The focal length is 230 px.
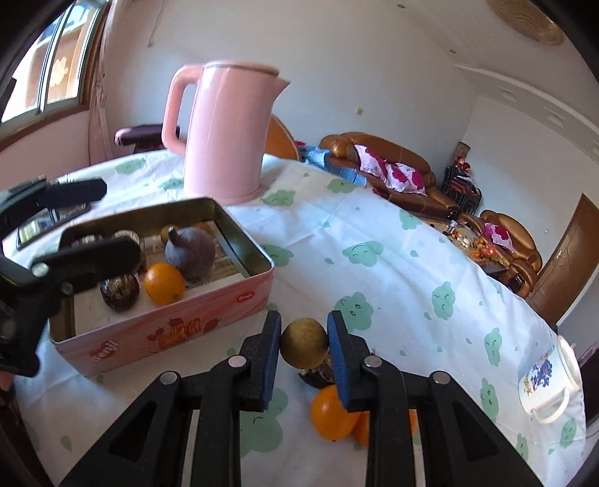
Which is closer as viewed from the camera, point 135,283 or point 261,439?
point 261,439

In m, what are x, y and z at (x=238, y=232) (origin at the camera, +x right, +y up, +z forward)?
(-0.067, 0.027, 0.234)

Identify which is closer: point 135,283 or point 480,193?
point 135,283

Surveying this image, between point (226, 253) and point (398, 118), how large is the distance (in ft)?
11.172

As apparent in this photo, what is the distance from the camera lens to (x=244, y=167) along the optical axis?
33.2 centimetres

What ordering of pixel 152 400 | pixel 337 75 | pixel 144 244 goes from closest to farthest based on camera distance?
1. pixel 152 400
2. pixel 144 244
3. pixel 337 75

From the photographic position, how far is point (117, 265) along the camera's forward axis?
7.4cm

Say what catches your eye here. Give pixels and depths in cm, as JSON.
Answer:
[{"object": "dark husky fruit", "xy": [316, 377], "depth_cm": 15.2}, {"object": "purple round fruit", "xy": [190, 255], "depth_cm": 18.8}, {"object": "tablecloth", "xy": [374, 277], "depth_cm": 30.0}, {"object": "pink tin", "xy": [179, 330], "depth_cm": 14.9}]

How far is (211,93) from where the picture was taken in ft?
0.826

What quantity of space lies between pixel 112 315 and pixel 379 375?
8.34 inches

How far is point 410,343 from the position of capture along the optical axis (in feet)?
0.727

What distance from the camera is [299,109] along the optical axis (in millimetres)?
2180

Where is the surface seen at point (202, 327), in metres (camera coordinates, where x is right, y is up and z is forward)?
(-0.080, -0.055, 0.166)

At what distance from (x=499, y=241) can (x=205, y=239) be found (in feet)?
11.187

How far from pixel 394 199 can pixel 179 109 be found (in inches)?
89.12

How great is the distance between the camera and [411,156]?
2814 mm

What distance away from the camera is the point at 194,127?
0.953 feet

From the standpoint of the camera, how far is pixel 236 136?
0.293 m
